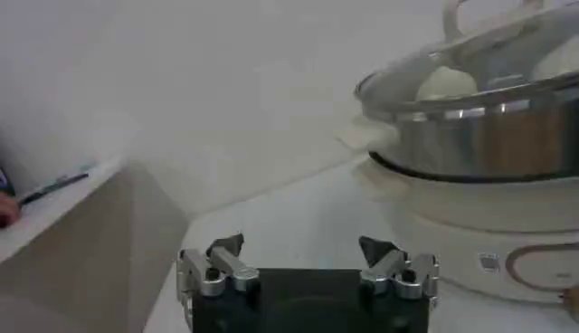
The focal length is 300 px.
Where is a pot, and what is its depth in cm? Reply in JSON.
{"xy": [471, 105], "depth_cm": 20.8}
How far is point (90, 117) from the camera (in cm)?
65.9
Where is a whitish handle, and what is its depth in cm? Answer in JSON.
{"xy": [384, 187], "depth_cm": 31.1}
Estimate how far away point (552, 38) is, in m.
0.36
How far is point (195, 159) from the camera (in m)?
0.71
